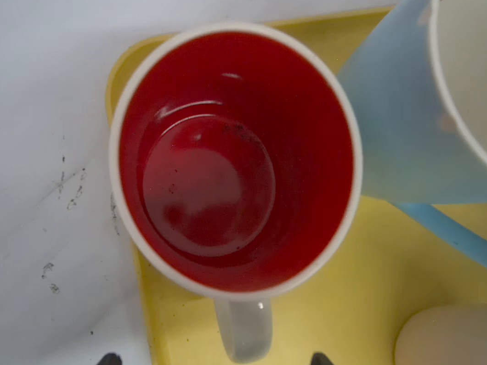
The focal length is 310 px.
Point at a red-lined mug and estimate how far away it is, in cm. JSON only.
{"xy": [236, 140], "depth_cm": 17.2}
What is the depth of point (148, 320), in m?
0.159
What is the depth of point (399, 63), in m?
0.099
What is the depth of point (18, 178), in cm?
16.7
